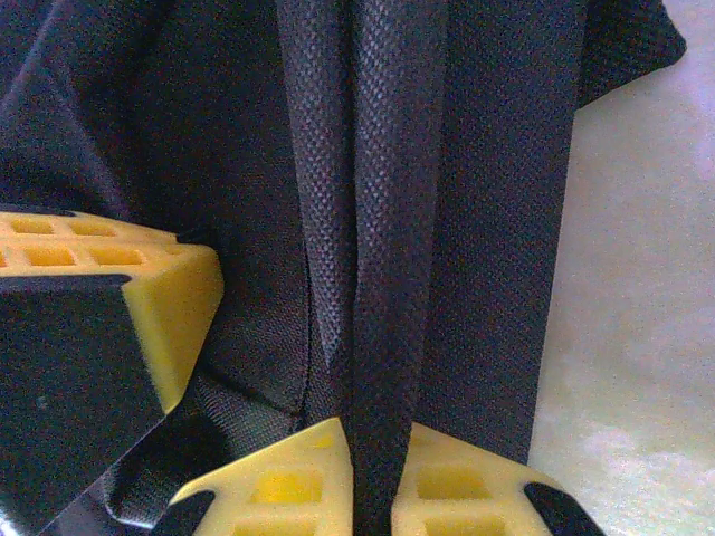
What's the spatial distance between the point at 665,38 and the point at 602,361 in cm?
Answer: 7.5
What's the depth to the point at 391,470 in cm?
Answer: 6.5
hey which is further back, the point at 84,338 or the point at 524,141
Answer: point at 524,141
Camera-wise, the point at 602,361 or the point at 353,353, which is closer?
Answer: point at 353,353
What is the direct line distance between the point at 84,338 and the point at 353,353 in cm?
Answer: 5.2
How far away from the viewer does the point at 242,172 sit in cm?
Answer: 12.5
What's the camera's distance to the point at 665,38 in cm?
Answer: 9.5
